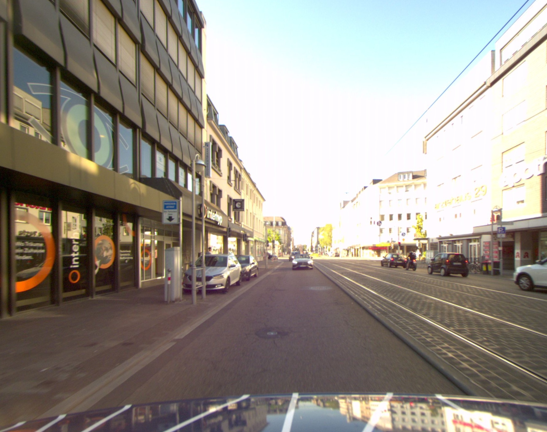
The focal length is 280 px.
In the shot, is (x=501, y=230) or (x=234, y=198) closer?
(x=501, y=230)

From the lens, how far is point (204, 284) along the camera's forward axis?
9.68 meters

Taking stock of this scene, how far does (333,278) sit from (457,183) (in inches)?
879

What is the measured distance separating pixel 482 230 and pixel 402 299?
1829 cm

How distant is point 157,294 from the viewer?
10.7 m

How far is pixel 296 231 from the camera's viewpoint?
72.3 meters

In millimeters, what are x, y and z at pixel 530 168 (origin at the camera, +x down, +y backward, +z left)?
(-3309, -18766, -18169)

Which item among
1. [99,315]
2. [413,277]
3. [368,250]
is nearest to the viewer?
[99,315]

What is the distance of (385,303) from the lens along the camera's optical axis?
806 cm

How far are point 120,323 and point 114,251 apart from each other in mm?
4551

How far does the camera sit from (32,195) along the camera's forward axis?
22.7 feet

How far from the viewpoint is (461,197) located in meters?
27.3

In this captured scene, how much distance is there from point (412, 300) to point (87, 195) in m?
9.44

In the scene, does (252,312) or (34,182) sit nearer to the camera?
(34,182)

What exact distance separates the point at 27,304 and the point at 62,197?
3.37m

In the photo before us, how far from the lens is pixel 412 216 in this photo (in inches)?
2271

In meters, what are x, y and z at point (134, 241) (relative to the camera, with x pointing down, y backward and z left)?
(1.17, -12.45, 5.86)

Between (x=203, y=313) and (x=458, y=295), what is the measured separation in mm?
8600

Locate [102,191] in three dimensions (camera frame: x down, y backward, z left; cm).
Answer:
(-56, -772, 433)

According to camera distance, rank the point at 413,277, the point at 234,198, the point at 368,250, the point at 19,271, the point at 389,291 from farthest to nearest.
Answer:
the point at 368,250 > the point at 234,198 > the point at 413,277 > the point at 389,291 > the point at 19,271

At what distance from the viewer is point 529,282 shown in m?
9.61

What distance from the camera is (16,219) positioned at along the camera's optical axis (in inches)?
282

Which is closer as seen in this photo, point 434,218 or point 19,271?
point 19,271
